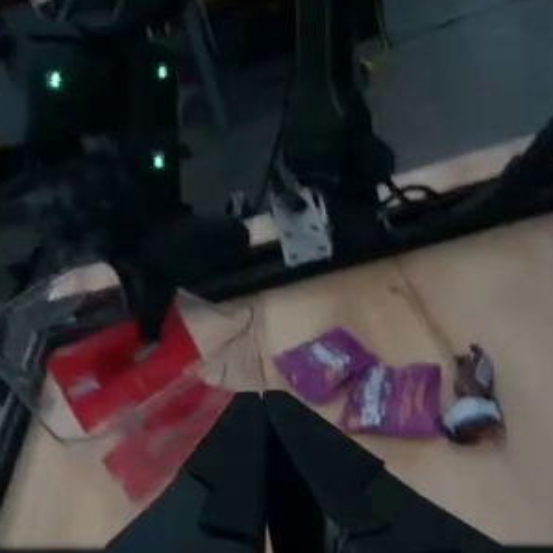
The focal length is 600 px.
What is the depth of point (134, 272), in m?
0.428
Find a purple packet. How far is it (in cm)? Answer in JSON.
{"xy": [331, 357], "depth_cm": 51.3}
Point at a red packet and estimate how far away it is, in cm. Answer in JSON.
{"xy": [110, 374], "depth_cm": 48.8}
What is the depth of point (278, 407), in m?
0.097
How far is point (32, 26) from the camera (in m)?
0.346
